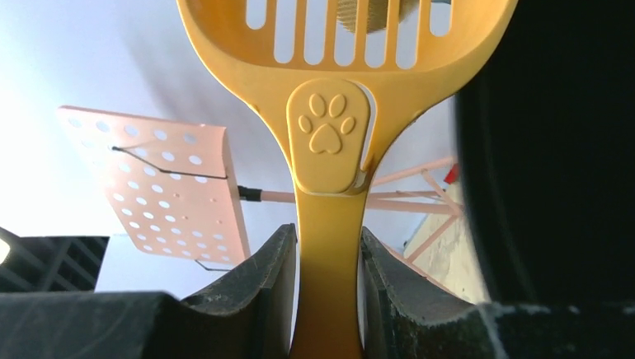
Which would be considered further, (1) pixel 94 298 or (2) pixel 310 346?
(2) pixel 310 346

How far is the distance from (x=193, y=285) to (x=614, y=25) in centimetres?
103.6

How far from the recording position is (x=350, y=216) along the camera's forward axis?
108 mm

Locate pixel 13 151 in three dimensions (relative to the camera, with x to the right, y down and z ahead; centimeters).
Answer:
(-63.8, -5.8, 76.8)

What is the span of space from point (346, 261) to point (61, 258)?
3.23 meters

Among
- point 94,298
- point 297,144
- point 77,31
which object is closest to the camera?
point 94,298

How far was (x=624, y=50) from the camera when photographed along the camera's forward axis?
12.5 cm

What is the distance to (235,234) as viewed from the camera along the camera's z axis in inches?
25.82

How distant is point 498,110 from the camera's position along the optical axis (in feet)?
0.42

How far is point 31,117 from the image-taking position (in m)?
0.68

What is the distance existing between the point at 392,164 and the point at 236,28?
694 mm

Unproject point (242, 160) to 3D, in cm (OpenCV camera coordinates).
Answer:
(-15.3, -3.7, 73.9)

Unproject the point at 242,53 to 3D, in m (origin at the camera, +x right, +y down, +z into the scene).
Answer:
(-0.025, -0.042, 0.121)

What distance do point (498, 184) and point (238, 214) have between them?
0.54 meters

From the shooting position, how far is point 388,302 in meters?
0.07

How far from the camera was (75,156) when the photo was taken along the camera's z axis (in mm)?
765

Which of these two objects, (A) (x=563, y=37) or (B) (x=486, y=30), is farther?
(A) (x=563, y=37)

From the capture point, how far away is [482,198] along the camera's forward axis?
0.12 metres

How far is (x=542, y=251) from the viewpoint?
0.363 ft

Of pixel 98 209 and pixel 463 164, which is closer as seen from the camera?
pixel 463 164

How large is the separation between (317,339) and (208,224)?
58.0 centimetres

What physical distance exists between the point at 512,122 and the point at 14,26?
66.9 centimetres

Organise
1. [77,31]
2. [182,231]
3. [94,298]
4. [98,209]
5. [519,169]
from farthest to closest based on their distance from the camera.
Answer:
[98,209] > [182,231] > [77,31] > [519,169] > [94,298]
